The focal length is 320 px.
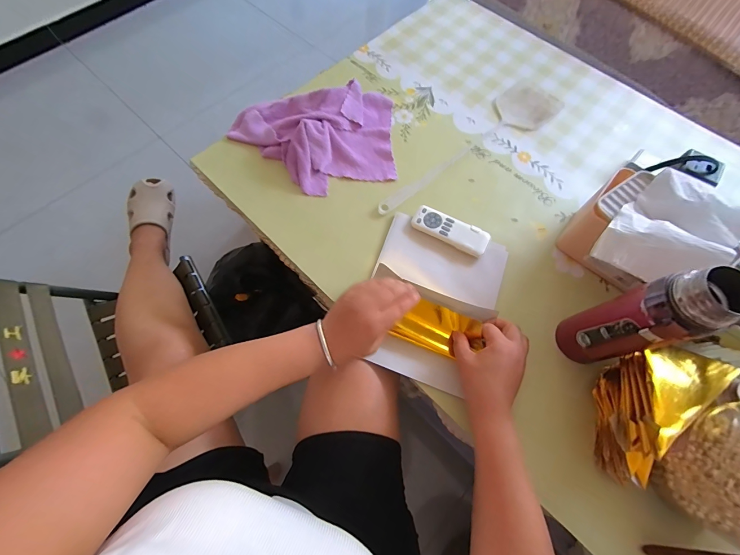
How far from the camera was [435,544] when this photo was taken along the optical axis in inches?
30.49

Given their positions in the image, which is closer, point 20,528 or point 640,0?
point 20,528

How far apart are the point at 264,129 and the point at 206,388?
47.7cm

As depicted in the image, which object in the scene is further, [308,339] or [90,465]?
[308,339]

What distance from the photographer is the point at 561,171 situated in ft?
1.946

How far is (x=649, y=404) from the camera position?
0.354 metres

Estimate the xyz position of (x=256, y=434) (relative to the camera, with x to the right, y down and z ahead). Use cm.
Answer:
(-39.1, 54.1, 110.5)

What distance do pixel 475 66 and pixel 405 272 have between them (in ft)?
1.724

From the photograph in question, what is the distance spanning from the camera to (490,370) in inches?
14.78

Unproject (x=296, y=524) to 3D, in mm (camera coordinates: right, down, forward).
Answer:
(-69, 231, 299)

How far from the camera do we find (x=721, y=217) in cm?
40.2

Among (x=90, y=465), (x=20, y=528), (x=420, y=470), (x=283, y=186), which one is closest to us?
(x=20, y=528)

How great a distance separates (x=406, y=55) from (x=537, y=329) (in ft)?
2.114

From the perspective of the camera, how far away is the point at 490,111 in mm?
649

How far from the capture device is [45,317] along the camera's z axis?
0.592 m

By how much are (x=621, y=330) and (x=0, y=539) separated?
537mm

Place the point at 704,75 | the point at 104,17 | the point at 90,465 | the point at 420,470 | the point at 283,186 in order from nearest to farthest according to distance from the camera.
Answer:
the point at 90,465, the point at 283,186, the point at 704,75, the point at 420,470, the point at 104,17

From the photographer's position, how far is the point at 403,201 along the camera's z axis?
21.61 inches

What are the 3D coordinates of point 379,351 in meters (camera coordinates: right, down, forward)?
(0.014, 0.102, 0.440)

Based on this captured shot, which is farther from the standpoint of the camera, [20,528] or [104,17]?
[104,17]

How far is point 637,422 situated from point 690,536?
16.4 centimetres

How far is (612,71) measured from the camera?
100.0 centimetres

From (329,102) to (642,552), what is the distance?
784 mm
